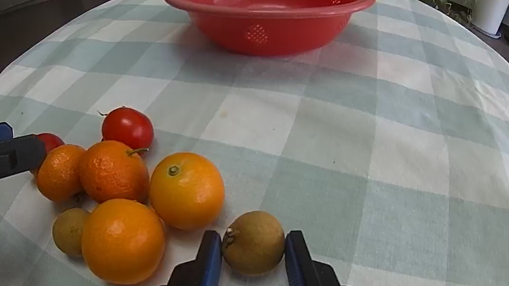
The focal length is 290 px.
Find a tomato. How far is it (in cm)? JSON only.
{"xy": [128, 126], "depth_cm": 15.7}
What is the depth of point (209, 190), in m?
0.125
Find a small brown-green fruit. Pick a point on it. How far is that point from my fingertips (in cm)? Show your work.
Where the fingertips would meet: at (254, 246), depth ≈ 12.9 cm
Small brown-green fruit: at (254, 240), depth ≈ 11.1 cm
Ahead = object depth - fingertip depth = 11.1 - 12.9 = -1.8 cm
Right of the fingertips ≈ 0.0 cm
Down from the fingertips ≈ -0.8 cm
Total distance = sqrt(ahead^2 + right^2 + down^2) = sqrt((-1.8)^2 + 0.0^2 + (-0.8)^2) = 2.0 cm
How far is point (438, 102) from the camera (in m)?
0.198
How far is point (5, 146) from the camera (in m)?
0.108
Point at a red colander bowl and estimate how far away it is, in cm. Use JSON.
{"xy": [263, 23], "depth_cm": 18.7}
